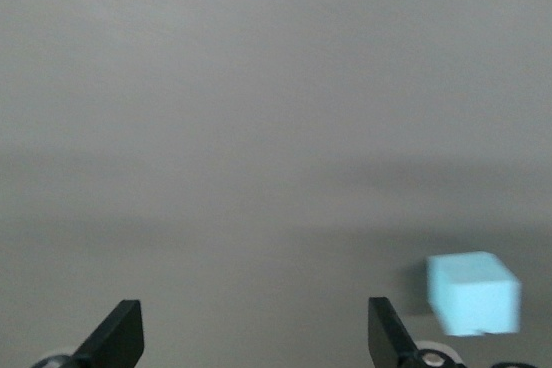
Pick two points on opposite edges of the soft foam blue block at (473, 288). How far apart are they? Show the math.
Actual span ≈ 8.3 cm
Edges: (473, 252), (475, 334)
Apparent span = √((475 - 473)² + (334 - 252)²) = 82 px
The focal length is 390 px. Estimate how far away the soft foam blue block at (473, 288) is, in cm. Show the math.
Depth = focal length × actual span / apparent span = 390 × 8.3 / 82 = 39.5 cm
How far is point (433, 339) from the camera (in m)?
0.447
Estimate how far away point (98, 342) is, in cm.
11.9
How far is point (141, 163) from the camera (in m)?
0.411
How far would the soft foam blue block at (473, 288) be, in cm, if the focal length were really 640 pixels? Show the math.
Depth = focal length × actual span / apparent span = 640 × 8.3 / 82 = 64.8 cm
